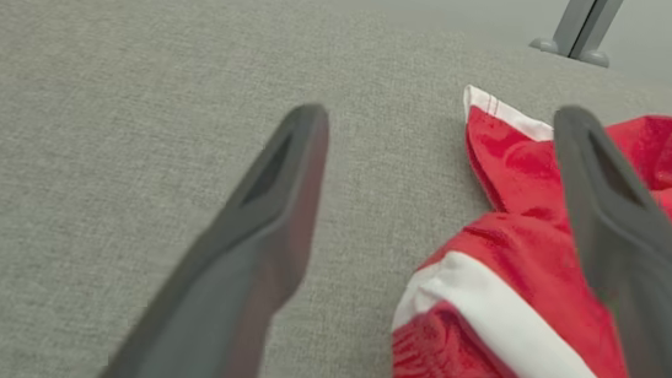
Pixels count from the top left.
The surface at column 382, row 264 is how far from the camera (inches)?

About 9.7 in

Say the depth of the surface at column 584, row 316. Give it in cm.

About 17.3 cm

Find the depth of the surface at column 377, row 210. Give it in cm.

About 26.7 cm

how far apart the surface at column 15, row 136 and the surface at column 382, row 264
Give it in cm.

About 15.7 cm

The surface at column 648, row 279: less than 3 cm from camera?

No

